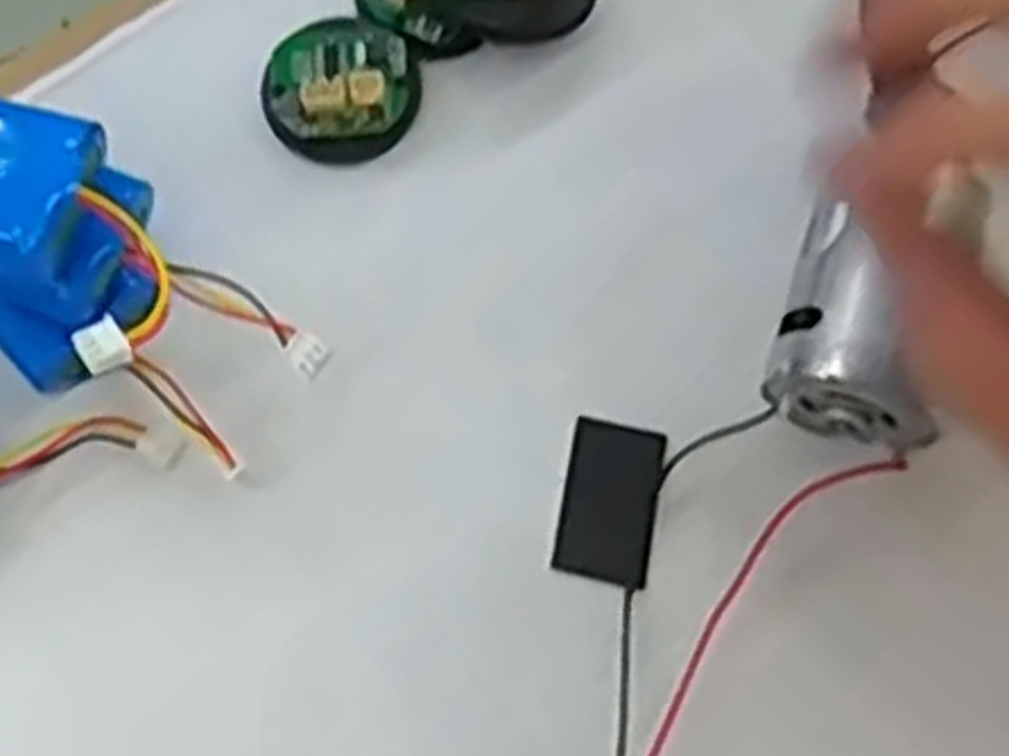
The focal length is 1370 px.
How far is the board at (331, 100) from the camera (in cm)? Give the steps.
Endpoints: (259, 90), (421, 90)
Physical span ≈ 4.0 cm
Span in pixels = 421 − 259 = 162 px
Distance = focal length × physical span / span in pixels = 1370 × 4.0 / 162 = 33.8 cm
